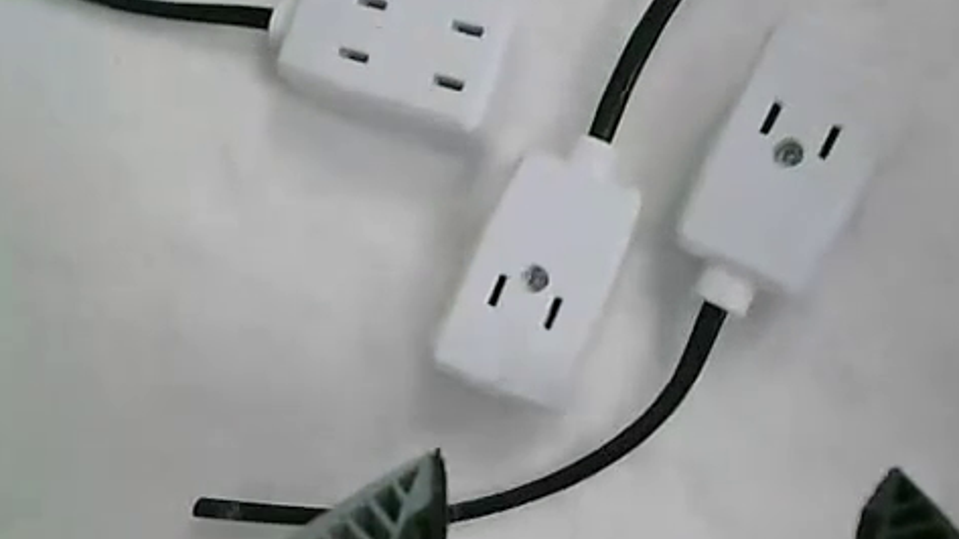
the white two-prong plug at column 520, row 327 distance to camera (centimeters) = 16.4
the white two-prong plug at column 520, row 327 long side (centimeters) = 4.9
the white two-prong plug at column 520, row 327 span across (centimeters) = 2.4
